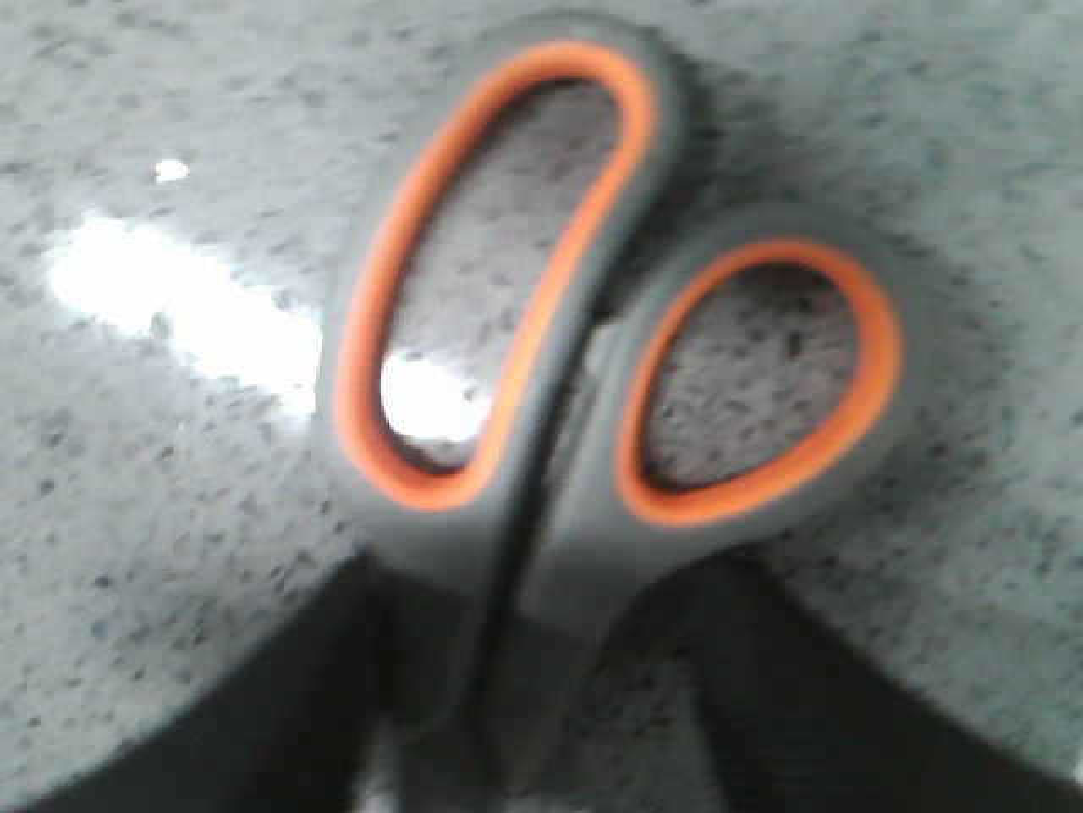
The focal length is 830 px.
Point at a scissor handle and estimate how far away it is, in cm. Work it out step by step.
Pixel: (442, 525)
Opposite edges: (334, 295), (561, 388)
Size in the image = sqrt((561 - 334)^2 + (388 - 295)^2) = 245 px
Real size ≈ 3.3 cm
Depth = focal length * real size / size in the image = 830 * 3.3 / 245 = 11.2 cm
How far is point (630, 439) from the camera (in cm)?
11.0
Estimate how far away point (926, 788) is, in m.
0.062
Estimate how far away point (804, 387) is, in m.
0.117
